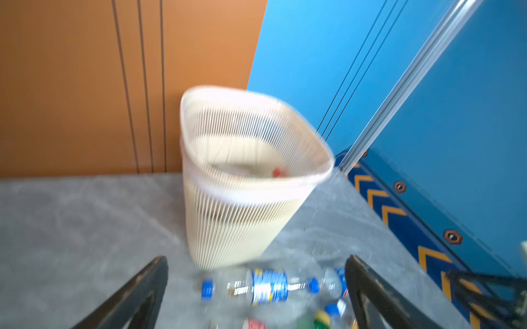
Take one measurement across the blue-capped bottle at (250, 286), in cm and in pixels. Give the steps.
Real size: about 25.2 cm
Opposite edges: (202, 286), (319, 286)
Apparent size = 319 - 202 = 117 px
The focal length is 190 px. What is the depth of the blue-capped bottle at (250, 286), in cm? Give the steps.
Depth = focal length * real size / apparent size = 190 * 25.2 / 117 = 40.9 cm
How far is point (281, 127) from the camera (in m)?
0.437
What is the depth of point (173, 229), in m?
0.455
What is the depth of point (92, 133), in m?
0.438
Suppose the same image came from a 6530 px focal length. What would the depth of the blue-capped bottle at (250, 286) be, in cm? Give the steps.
Depth = focal length * real size / apparent size = 6530 * 25.2 / 117 = 1406.5 cm
